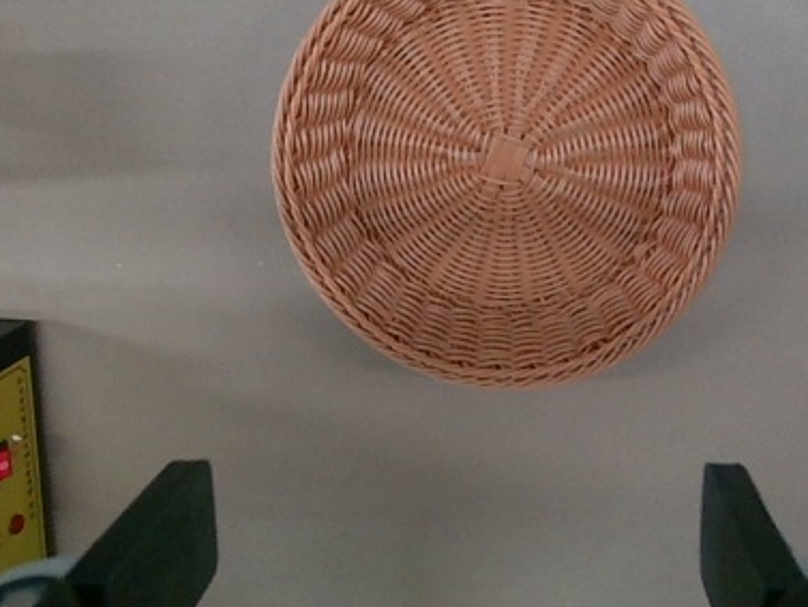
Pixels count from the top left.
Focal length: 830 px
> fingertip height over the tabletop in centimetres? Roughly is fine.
42 centimeters
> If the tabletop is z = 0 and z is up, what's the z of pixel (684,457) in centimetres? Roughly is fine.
0 centimeters
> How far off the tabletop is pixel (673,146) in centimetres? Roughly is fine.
2 centimeters
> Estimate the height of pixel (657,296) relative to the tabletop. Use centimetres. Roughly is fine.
4 centimeters
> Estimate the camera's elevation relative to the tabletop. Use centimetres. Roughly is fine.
57 centimeters
